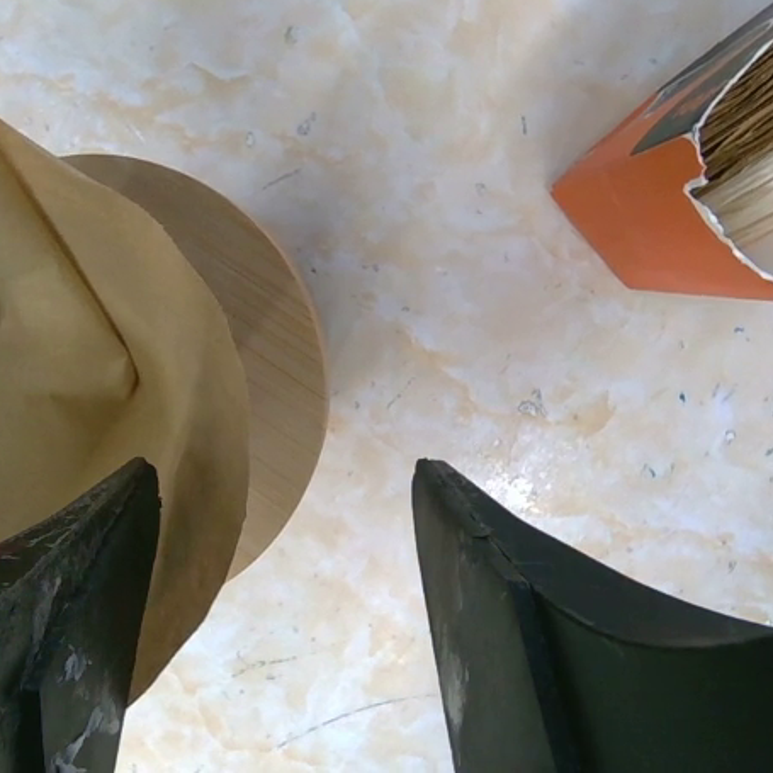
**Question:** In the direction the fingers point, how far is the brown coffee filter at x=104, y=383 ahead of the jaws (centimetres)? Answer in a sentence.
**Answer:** In the gripper's forward direction, the gap from the tips to the brown coffee filter at x=104, y=383 measures 1.2 cm.

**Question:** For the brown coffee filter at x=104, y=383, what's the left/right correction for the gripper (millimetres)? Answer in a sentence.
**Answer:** The arm's lateral step to align the jaws with the brown coffee filter at x=104, y=383 is 37 mm to the left.

